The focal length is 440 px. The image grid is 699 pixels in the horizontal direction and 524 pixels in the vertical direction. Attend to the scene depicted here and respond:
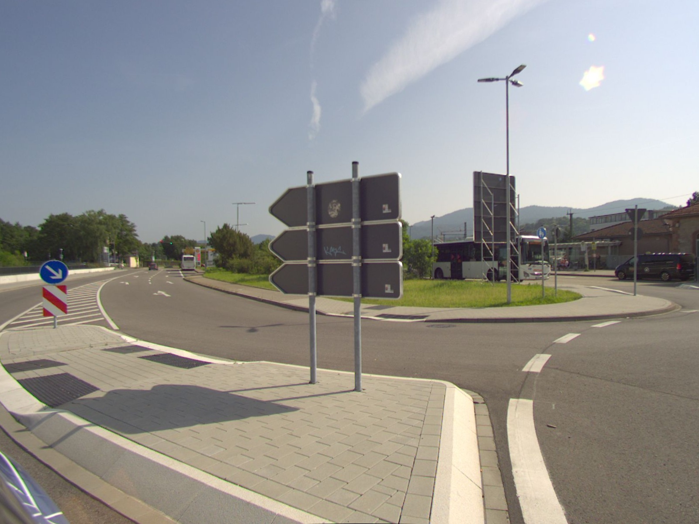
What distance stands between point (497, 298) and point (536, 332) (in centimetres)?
760

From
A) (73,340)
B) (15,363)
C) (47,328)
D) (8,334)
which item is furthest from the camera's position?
(47,328)

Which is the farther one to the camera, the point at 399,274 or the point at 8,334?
the point at 8,334

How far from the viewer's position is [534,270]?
87.7ft

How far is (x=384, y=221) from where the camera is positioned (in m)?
4.75

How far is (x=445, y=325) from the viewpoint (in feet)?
41.0

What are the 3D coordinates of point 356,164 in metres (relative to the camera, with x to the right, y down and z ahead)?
(0.09, -1.05, 4.84)

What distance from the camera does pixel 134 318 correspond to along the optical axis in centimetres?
1575

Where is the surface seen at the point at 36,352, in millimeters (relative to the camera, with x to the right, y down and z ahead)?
(-5738, 1619, 8206)

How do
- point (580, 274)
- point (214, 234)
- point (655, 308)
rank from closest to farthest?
point (655, 308)
point (580, 274)
point (214, 234)

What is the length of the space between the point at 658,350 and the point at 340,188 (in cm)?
683

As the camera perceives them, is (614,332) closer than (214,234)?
Yes

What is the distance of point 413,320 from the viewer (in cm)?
1356

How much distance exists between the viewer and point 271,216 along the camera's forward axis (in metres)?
5.77

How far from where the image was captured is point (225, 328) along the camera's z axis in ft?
42.1

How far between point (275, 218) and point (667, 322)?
38.6 feet

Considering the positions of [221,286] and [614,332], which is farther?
[221,286]

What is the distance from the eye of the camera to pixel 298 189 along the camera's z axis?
5412 mm

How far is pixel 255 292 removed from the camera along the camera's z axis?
1094 inches

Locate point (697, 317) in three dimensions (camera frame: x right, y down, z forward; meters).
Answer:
(10.40, 1.60, 12.68)

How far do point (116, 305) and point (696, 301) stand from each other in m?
25.9

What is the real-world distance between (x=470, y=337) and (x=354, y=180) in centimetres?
646

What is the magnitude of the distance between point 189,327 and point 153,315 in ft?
15.2
